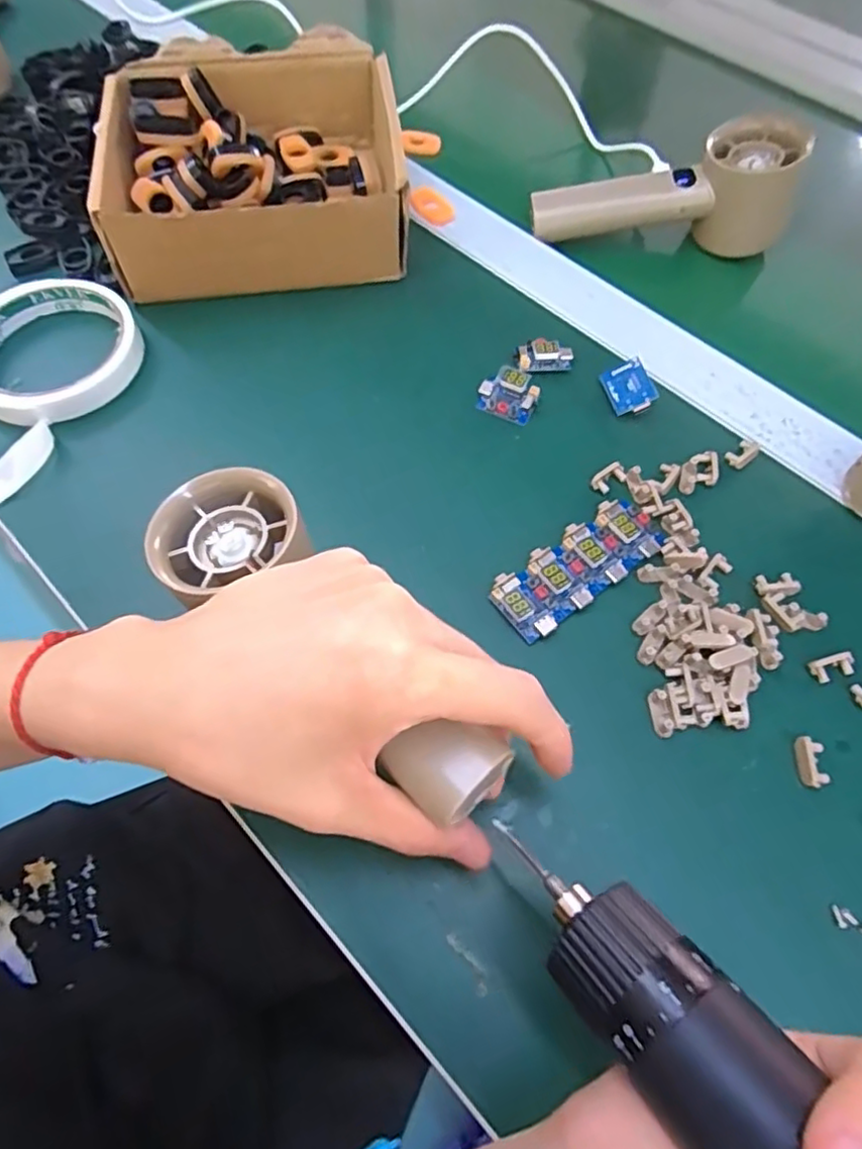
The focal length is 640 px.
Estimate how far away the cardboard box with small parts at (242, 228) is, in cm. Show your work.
Edge pixels: (91, 168), (407, 170)
Actual size ≈ 19.2 cm
Size in the image = √((407 - 91)² + (170 - 168)²) = 316 px
Distance = focal length × actual size / size in the image = 640 × 19.2 / 316 = 38.9 cm
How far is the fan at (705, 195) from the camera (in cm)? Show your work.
Edge pixels: (535, 236), (814, 135)
Actual size ≈ 18.6 cm
Size in the image = √((814 - 535)² + (236 - 135)²) = 297 px
Distance = focal length × actual size / size in the image = 640 × 18.6 / 297 = 40.1 cm
